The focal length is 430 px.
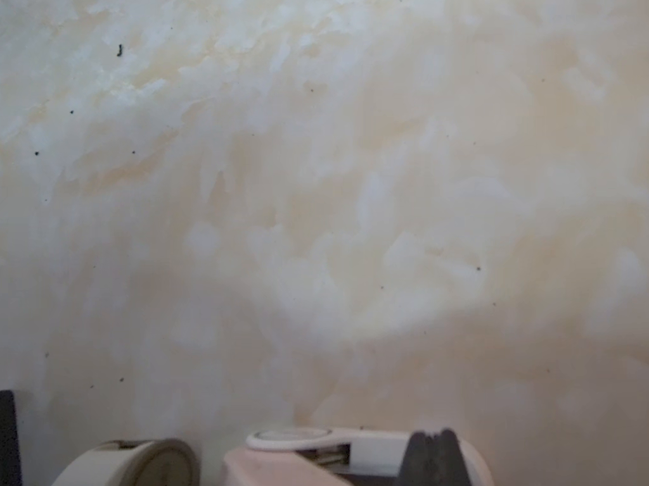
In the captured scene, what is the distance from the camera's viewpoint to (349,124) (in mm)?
162

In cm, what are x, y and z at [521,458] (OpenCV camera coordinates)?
(5.1, 5.2, 10.4)

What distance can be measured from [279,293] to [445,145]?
76 mm

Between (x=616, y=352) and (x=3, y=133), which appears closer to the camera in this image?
(x=616, y=352)

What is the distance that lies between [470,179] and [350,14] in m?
0.09

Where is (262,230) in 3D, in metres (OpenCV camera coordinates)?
(-0.021, -0.005, 0.173)

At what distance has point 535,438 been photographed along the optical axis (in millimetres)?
103

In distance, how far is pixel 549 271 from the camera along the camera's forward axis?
10.9 cm

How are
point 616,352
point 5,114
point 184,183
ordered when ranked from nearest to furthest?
point 616,352 → point 184,183 → point 5,114

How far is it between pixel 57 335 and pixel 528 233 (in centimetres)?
20.6

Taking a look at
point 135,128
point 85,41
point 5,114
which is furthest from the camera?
point 5,114

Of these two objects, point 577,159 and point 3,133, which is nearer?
point 577,159

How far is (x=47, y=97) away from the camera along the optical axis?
0.956 ft

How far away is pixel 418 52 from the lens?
0.15m

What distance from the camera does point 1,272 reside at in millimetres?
262

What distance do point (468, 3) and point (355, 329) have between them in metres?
0.12

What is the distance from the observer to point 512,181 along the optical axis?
4.75 inches

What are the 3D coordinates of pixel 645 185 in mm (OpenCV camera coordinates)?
(87, -14, 99)

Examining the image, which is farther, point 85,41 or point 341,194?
point 85,41

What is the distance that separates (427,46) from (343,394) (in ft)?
0.39

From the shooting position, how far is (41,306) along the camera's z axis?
23.6 cm

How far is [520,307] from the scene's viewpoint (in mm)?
112

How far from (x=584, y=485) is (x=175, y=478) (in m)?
0.12
